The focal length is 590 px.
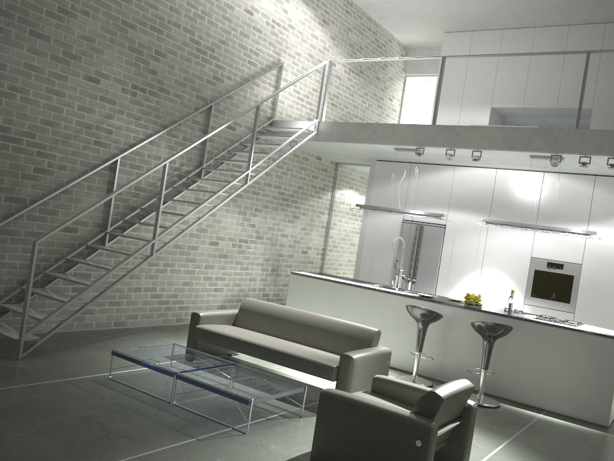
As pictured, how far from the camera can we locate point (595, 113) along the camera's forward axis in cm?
1034

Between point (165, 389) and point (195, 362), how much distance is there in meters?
0.35

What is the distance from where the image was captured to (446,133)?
8.01 meters

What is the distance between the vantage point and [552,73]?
10.8 m

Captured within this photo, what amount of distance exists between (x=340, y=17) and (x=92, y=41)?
543 cm

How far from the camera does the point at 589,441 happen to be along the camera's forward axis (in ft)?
18.7

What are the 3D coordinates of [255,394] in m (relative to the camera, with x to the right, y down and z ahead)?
(-0.41, 1.30, 4.73)

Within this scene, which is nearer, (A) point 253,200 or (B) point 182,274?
(B) point 182,274

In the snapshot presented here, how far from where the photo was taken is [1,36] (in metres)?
6.02

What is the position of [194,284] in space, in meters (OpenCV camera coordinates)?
(-1.64, 0.79, 8.70)

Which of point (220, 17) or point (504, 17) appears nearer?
point (220, 17)

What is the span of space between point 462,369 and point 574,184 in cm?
328

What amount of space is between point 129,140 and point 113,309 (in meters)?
2.13

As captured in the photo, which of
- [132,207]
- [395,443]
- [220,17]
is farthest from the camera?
[220,17]

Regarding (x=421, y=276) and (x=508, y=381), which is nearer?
(x=508, y=381)

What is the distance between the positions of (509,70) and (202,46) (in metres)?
6.08

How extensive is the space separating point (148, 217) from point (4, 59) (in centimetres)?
250

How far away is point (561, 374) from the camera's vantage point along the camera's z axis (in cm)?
658

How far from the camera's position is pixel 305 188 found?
423 inches

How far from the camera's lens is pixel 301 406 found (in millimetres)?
5169

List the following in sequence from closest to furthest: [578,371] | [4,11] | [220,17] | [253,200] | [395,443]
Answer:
[395,443], [4,11], [578,371], [220,17], [253,200]

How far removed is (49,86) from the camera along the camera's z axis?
6.50 meters

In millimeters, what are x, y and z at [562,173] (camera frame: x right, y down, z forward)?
(3745, -836, 8673)
